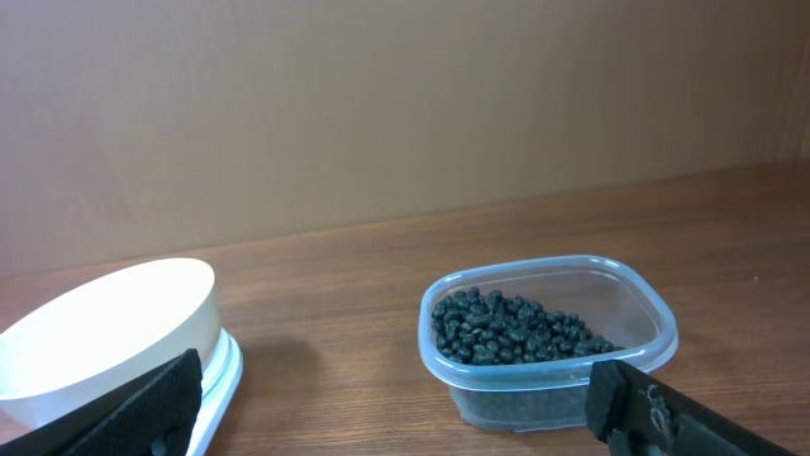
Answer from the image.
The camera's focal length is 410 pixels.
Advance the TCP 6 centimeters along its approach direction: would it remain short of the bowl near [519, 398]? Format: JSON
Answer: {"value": true}
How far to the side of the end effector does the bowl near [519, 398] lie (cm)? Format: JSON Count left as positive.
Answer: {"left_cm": -7.1}
